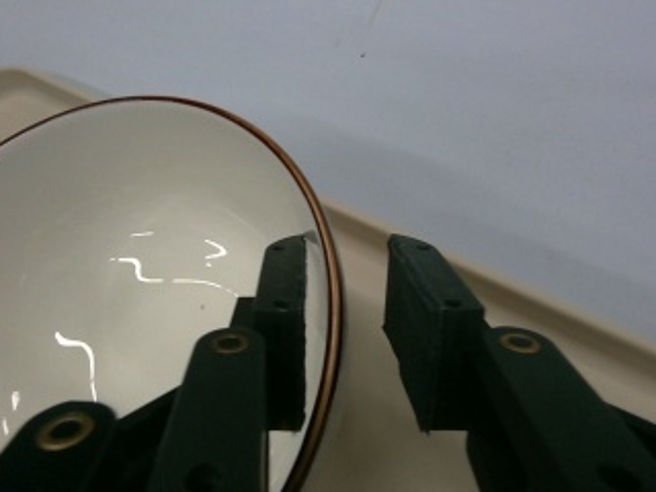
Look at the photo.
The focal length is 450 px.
the bowl at (80, 308) camera distance - 15.5 cm
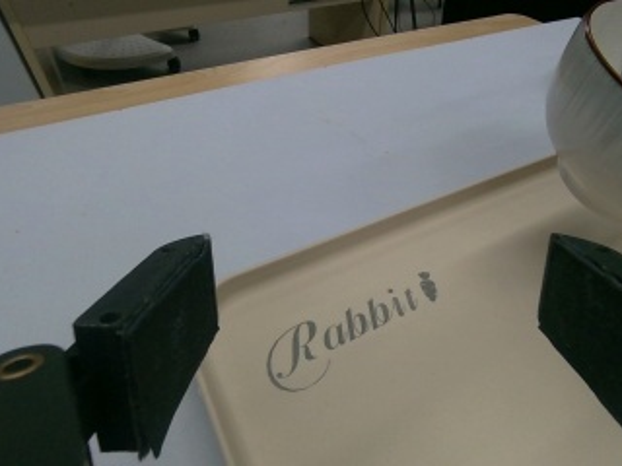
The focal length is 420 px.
the beige tray at (465, 387) camera distance - 18.9 cm
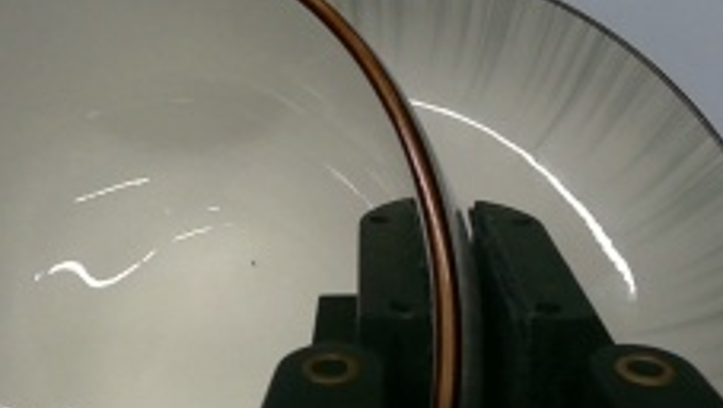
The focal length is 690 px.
the plate at (651, 234) camera distance - 13.6 cm
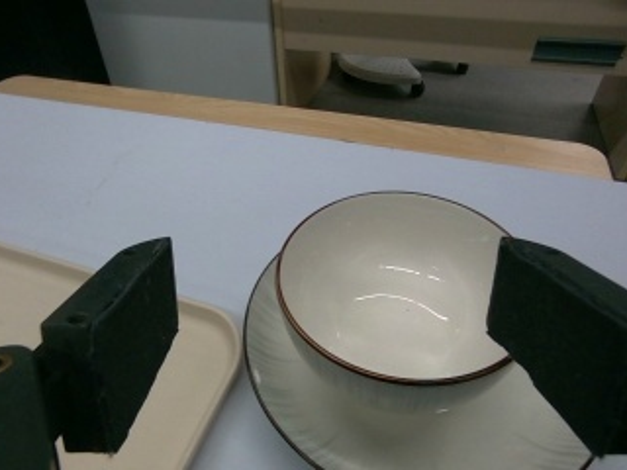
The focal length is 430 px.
point (214, 447) camera distance - 20.3 cm
